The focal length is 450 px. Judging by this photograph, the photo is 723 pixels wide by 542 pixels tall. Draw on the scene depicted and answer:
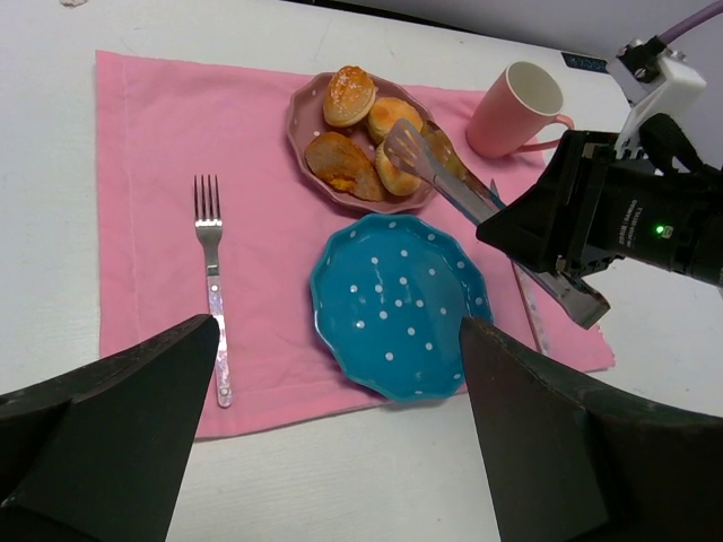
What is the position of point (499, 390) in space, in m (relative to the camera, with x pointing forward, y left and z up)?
(0.112, -0.037, -0.029)

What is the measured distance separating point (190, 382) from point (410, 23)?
0.666 metres

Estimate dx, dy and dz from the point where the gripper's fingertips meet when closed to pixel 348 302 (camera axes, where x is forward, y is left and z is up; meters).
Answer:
(0.288, -0.001, -0.010)

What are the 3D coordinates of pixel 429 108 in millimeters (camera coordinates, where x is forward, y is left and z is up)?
(578, -100, 217)

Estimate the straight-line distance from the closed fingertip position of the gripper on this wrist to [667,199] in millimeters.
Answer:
234

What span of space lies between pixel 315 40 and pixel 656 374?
603 millimetres

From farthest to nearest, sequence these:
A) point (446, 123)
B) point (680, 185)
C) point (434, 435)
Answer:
point (446, 123) → point (434, 435) → point (680, 185)

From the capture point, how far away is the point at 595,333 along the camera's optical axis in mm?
533

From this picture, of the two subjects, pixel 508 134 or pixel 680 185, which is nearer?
pixel 680 185

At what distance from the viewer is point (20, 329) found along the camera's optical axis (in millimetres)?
346

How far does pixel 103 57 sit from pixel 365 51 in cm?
31.5

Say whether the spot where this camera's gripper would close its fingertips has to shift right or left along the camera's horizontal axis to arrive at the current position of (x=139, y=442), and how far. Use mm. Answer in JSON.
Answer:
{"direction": "left", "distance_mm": 41}

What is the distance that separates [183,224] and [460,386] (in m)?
0.314

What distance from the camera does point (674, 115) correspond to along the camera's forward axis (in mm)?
274

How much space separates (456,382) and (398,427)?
71 millimetres

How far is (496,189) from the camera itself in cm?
56.9

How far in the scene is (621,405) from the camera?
0.247ft

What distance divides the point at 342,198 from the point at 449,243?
126mm

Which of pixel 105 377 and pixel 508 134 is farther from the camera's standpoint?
pixel 508 134

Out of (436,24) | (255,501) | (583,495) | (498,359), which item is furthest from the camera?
(436,24)

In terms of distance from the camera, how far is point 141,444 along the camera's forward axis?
98mm

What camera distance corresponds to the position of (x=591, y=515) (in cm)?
7.2

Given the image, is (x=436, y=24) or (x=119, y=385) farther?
(x=436, y=24)

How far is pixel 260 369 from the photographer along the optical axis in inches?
15.41

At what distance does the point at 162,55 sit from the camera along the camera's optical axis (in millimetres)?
483

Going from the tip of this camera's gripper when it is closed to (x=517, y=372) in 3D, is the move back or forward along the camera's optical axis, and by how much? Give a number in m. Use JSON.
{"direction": "back", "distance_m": 0.049}

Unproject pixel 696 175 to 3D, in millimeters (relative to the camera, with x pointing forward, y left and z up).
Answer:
(261, -205, 59)
